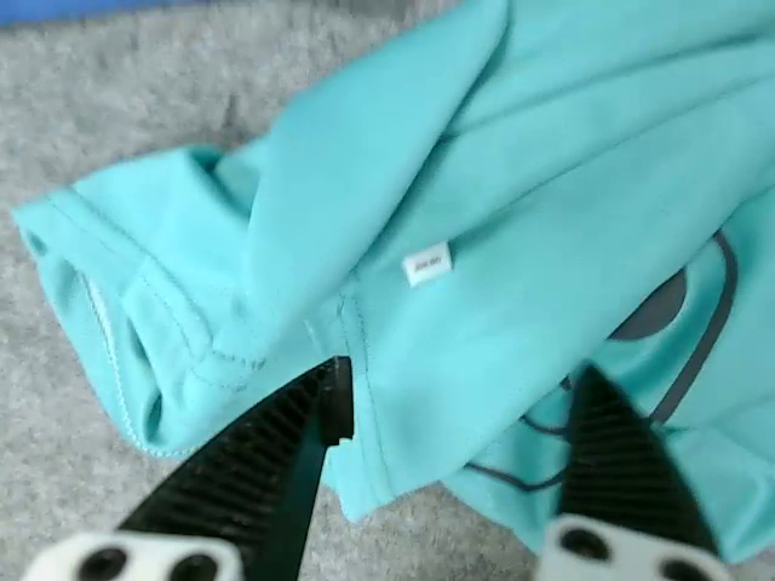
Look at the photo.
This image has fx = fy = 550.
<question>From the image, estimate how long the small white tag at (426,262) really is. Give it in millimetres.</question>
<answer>14 millimeters</answer>
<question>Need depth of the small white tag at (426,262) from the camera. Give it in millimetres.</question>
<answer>154 millimeters</answer>
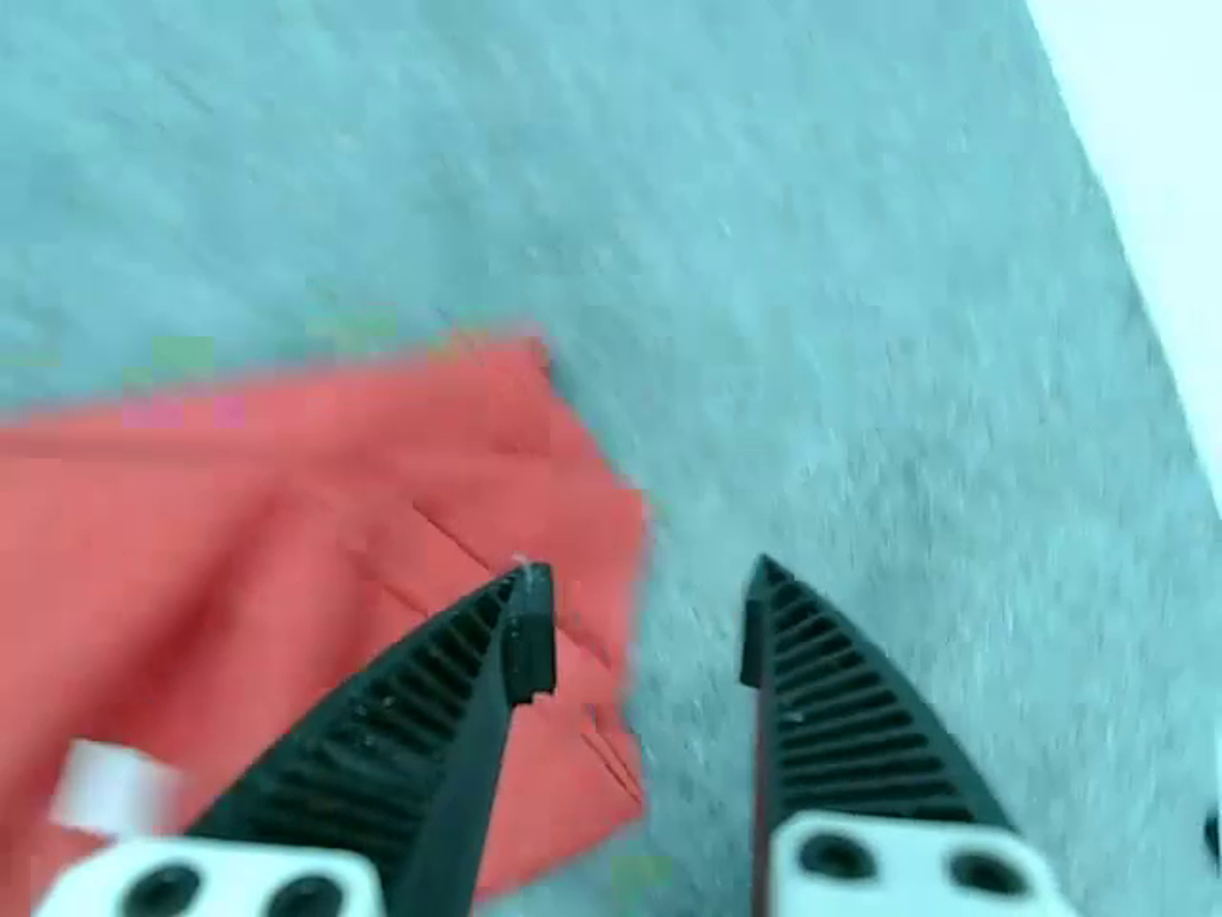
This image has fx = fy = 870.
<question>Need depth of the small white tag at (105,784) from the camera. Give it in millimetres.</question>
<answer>199 millimeters</answer>
